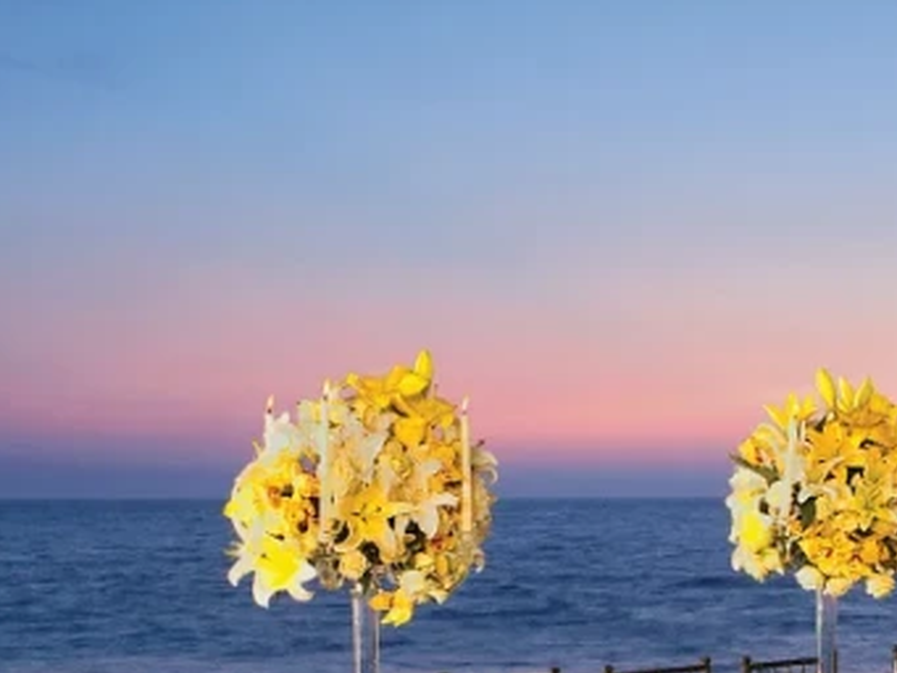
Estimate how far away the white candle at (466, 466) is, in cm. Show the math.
Endpoints: (464, 402), (469, 530)
True span ≈ 26.2 cm
Span in the image = √((469 - 464)² + (530 - 402)²) = 128 px
Focal length ≈ 1900 px
Depth = focal length × true span / span in the image = 1900 × 26.2 / 128 = 388.9 cm
